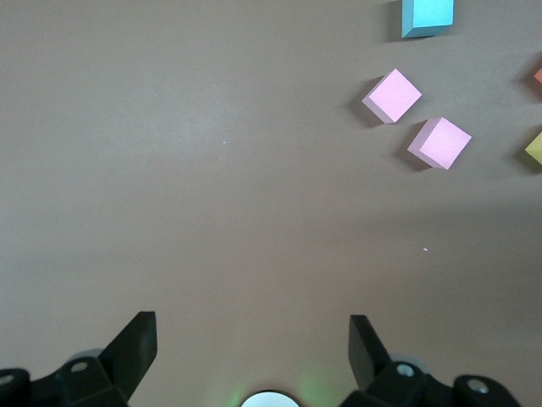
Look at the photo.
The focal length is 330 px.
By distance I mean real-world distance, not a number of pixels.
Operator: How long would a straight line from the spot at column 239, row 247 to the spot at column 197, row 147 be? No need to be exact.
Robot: 21 cm.
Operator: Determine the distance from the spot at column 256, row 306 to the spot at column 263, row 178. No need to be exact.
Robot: 27 cm.
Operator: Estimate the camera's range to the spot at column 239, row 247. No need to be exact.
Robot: 66 cm.
